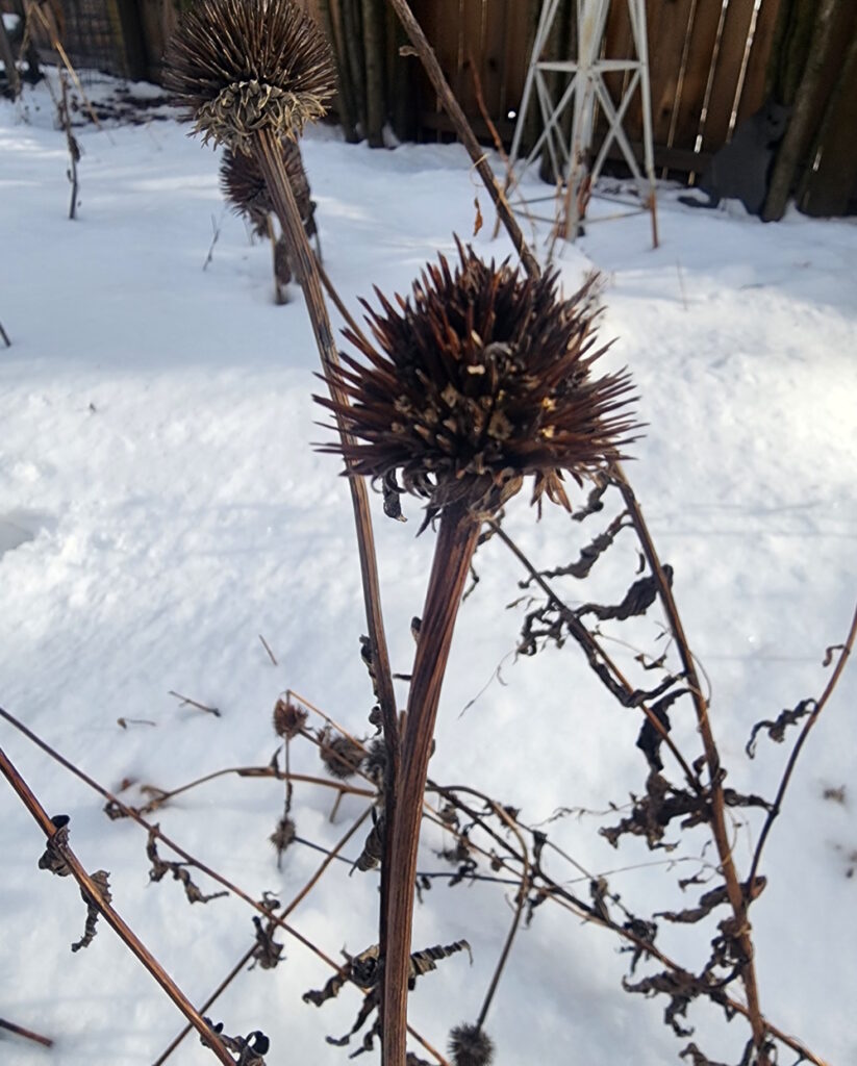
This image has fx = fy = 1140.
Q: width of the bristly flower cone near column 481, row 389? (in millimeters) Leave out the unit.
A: 37
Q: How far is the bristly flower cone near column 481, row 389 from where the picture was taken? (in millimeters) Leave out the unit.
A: 133
